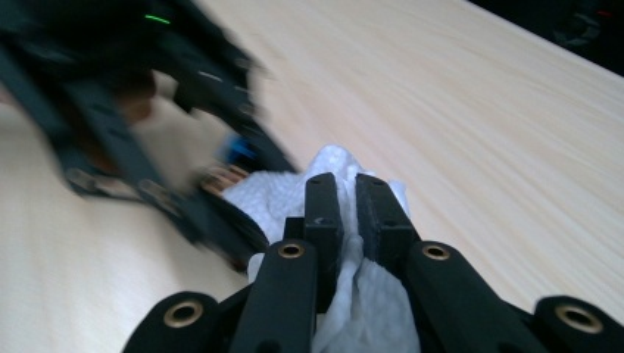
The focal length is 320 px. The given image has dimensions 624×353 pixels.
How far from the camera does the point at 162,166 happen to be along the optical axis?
0.213 meters

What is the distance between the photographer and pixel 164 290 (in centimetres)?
16.1

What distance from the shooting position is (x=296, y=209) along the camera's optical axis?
106mm

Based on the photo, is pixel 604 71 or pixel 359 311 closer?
pixel 359 311

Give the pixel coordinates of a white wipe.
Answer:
[331,166]

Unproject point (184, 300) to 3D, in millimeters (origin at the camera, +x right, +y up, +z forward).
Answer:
(-23, -23, 58)

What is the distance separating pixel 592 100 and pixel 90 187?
40.3cm

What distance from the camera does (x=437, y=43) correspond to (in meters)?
0.357

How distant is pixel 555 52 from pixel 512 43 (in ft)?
0.155

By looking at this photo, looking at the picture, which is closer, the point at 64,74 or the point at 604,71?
the point at 64,74

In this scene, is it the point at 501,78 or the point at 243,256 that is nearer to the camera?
the point at 243,256

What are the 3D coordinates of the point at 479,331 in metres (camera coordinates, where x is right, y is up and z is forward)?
(0.026, -0.024, 0.049)

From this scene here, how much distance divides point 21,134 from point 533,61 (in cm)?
47.2

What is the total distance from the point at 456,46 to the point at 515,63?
64 millimetres

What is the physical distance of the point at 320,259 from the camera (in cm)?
7.5

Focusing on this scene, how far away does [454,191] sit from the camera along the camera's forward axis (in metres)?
0.217

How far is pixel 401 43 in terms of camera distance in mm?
350

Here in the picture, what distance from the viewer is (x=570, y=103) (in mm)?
298
